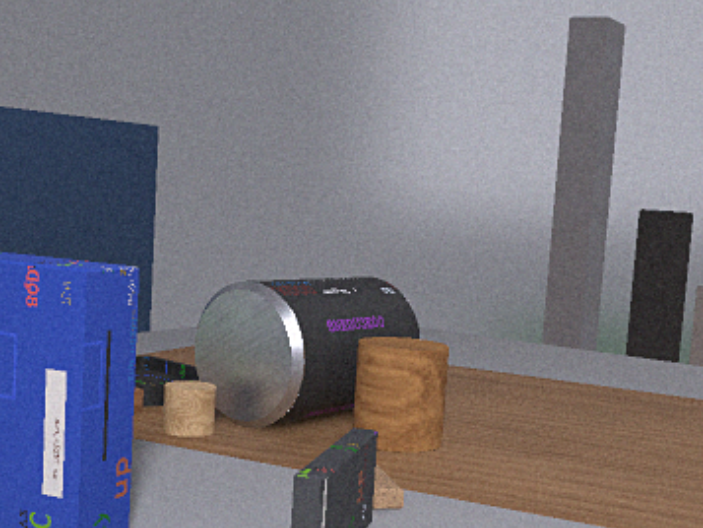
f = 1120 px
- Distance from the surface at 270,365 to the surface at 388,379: 6.0 centimeters
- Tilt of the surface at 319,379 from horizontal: 77°
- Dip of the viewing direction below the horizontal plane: 4°
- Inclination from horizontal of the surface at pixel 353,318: 57°
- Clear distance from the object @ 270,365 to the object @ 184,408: 1.1 centimeters
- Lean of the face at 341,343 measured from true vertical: 13°
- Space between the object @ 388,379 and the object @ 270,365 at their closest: 1.0 centimeters
